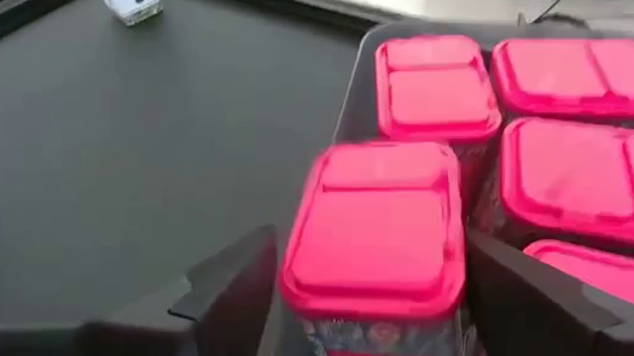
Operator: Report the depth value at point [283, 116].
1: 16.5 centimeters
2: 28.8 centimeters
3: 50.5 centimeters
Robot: 2
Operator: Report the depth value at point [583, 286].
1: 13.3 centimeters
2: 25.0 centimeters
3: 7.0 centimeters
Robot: 3
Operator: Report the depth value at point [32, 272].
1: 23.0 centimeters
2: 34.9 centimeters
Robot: 1
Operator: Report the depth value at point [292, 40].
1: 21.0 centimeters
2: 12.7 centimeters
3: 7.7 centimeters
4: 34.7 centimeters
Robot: 4
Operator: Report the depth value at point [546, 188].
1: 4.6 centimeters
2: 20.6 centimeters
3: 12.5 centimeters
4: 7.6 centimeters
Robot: 3
